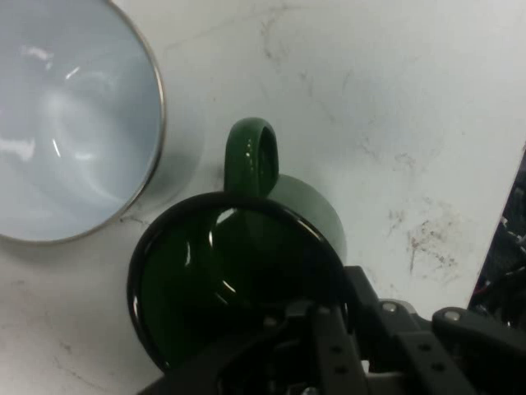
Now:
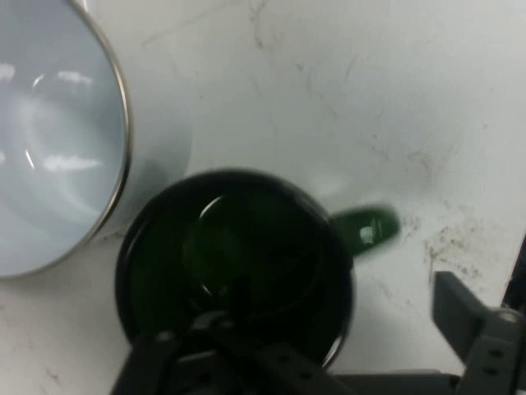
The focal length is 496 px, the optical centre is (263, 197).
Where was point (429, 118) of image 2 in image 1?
[414, 124]
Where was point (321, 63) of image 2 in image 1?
[322, 73]
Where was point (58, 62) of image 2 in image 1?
[88, 62]
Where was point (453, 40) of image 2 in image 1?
[436, 58]
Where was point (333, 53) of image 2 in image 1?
[332, 65]
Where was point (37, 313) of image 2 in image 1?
[54, 290]
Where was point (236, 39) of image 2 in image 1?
[248, 49]
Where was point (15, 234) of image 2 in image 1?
[46, 211]
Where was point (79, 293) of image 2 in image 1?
[94, 272]
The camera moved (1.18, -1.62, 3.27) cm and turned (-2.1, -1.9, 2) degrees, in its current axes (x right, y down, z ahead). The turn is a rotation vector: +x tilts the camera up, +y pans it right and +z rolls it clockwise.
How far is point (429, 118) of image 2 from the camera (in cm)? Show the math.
Match in image 1: (414, 124)
Lens distortion: small
With the camera's turn undone = (414, 124) rotated by (2.1, 1.9, -2) degrees = (430, 99)
Disparity in y = 99 - 118 = -19 px
Pixels from centre = 99 - 197 = -98 px
Depth = (focal length * move down - pixels from centre * move ahead) / disparity = (496 * (-1.62) - (-98) * 3.27) / (-19) = (-803.52 - (-320.46)) / (-19) = -483.06 / (-19) = 25.4 cm
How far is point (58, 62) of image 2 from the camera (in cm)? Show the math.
Match in image 1: (88, 62)
Lens distortion: small
With the camera's turn undone = (88, 62) rotated by (2.1, 1.9, -2) degrees = (100, 50)
Disparity in x = 100 - 58 = 42 px
Pixels from centre = 100 - 263 = -163 px
Depth = (focal length * move right - pixels from centre * move ahead) / disparity = (496 * 1.18 - (-163) * 3.27) / 42 = (585.28 - (-533.01)) / 42 = 1118.29 / 42 = 26.6 cm
